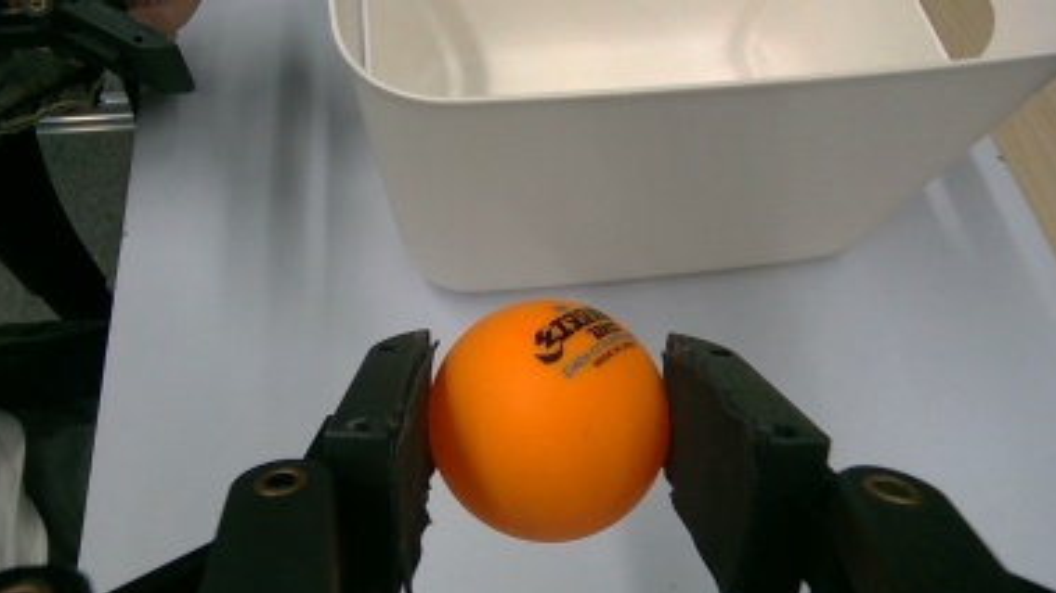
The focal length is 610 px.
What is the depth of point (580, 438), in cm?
7.4
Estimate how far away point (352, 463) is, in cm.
6.7
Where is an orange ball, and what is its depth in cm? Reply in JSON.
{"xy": [544, 418], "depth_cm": 7.4}
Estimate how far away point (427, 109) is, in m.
0.18
